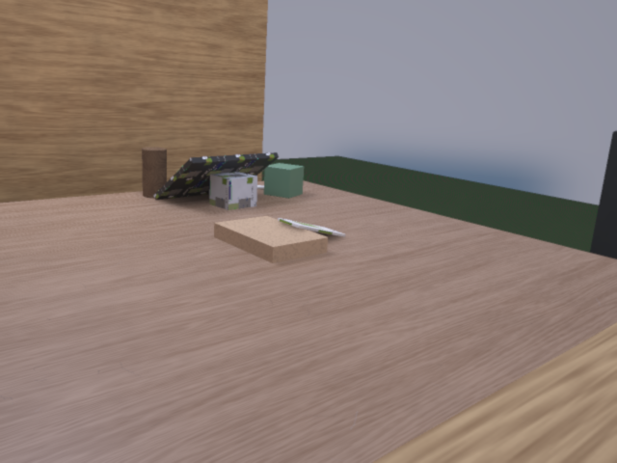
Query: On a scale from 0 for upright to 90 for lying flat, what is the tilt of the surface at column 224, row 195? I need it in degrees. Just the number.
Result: 0
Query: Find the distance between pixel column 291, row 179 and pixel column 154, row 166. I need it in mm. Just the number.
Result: 233
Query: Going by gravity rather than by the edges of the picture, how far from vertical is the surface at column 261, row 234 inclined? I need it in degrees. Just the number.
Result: 90
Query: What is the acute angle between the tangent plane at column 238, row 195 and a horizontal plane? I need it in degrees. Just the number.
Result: 90
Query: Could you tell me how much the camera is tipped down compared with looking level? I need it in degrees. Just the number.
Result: 15
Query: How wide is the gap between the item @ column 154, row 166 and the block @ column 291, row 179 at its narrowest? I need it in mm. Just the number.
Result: 171
